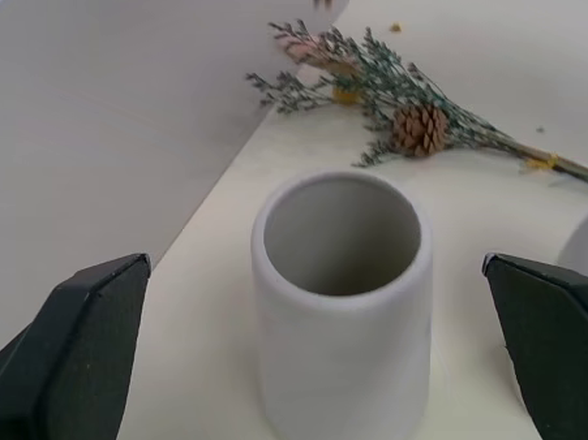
Operator: Can you estimate how wide the cone @ x=420, y=125 actually is, in mm?
Robot: 35 millimeters or so.
